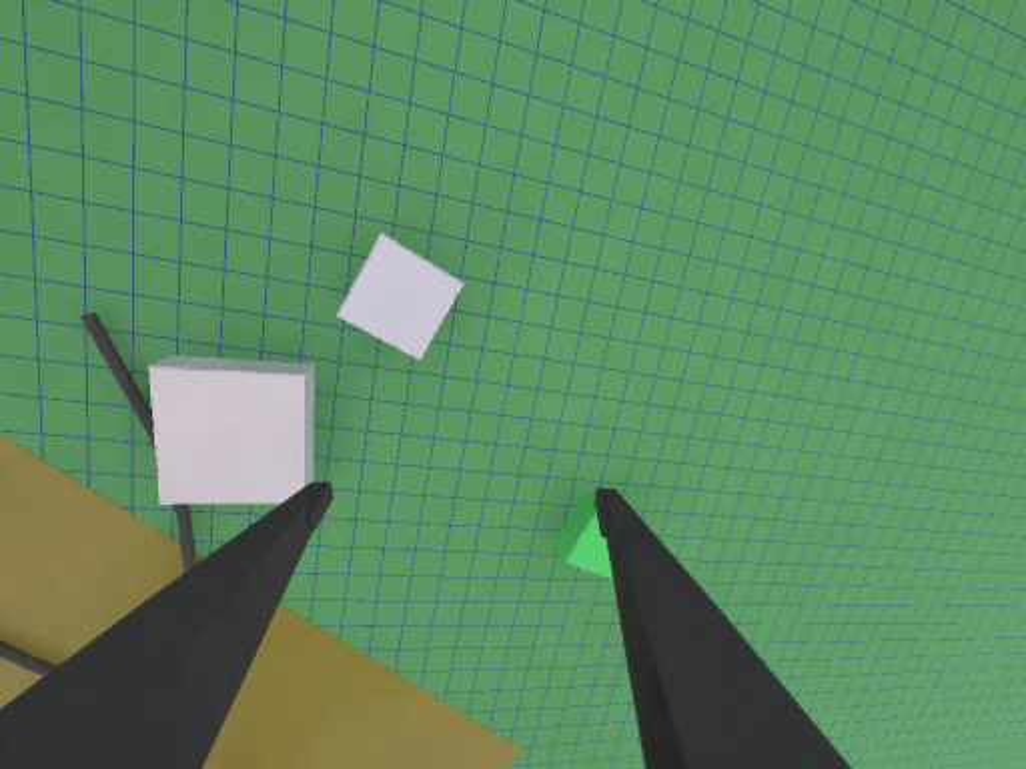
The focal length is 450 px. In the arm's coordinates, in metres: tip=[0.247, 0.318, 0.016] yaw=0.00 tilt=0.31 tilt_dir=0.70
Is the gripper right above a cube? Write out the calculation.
Cube: at (399, 297)
Where the gripper would land: (440, 393)
Gap right in the picture ~ -0.017 m
Gap up in the picture ~ 0.052 m
Picture right, in the arm's axes = (cos(yaw), sin(yaw)) = (cos(0.00), sin(0.00)) = (1.000, 0.000)
Picture up, in the arm's axes = (-sin(yaw), cos(yaw)) = (0.000, 1.000)
Move = gap right * picture right + gap up * picture up = -0.017 * (1.000, 0.000) + 0.052 * (0.000, 1.000) = (-0.017, 0.052) m
Goal = tip + move = (0.247, 0.318) + (-0.017, 0.052) = (0.230, 0.370) m
Length of the move = sqrt((-0.017)**2 + 0.052**2) = 0.055 m
Lined up (within 0.02 m)? 0.055 >= 0.02, so no
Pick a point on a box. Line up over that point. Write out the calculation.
Box: at (231, 429)
Where the gripper would land: (440, 393)
Gap right in the picture ~ -0.089 m
Gap up in the picture ~ -0.004 m
Picture right, in the arm's axes = (cos(yaw), sin(yaw)) = (cos(0.00), sin(0.00)) = (1.000, 0.000)
Picture up, in the arm's axes = (-sin(yaw), cos(yaw)) = (0.000, 1.000)
Move = gap right * picture right + gap up * picture up = -0.089 * (1.000, 0.000) + (-0.004) * (0.000, 1.000) = (-0.089, -0.004) m
Goal = tip + move = (0.247, 0.318) + (-0.089, -0.004) = (0.158, 0.314) m
Length of the move = sqrt((-0.089)**2 + (-0.004)**2) = 0.089 m
Lined up before the move (within 0.02 m)? 0.089 >= 0.02, so no
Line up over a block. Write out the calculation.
Block: at (584, 539)
Where the gripper would land: (440, 393)
Gap right in the picture ~ 0.074 m
Gap up in the picture ~ -0.081 m
Picture right, in the arm's axes = (cos(yaw), sin(yaw)) = (cos(0.00), sin(0.00)) = (1.000, 0.000)
Picture up, in the arm's axes = (-sin(yaw), cos(yaw)) = (0.000, 1.000)
Move = gap right * picture right + gap up * picture up = 0.074 * (1.000, 0.000) + (-0.081) * (0.000, 1.000) = (0.074, -0.081) m
Goal = tip + move = (0.247, 0.318) + (0.074, -0.081) = (0.321, 0.237) m
Length of the move = sqrt(0.074**2 + (-0.081)**2) = 0.110 m
Lined up before the move (within 0.02 m)? 0.110 >= 0.02, so no
